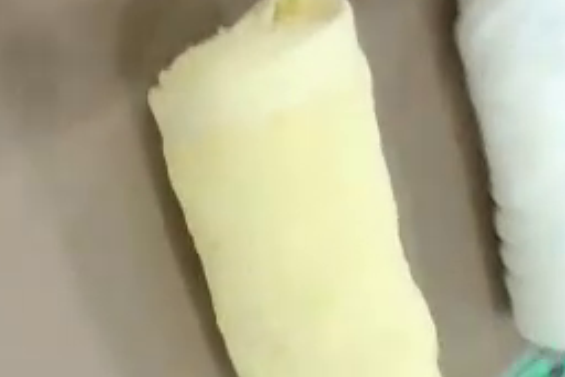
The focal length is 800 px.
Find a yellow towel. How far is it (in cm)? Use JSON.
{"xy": [263, 109], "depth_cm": 25.5}
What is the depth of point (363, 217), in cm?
28.1
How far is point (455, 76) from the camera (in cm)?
40.7
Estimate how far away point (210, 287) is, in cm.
30.4
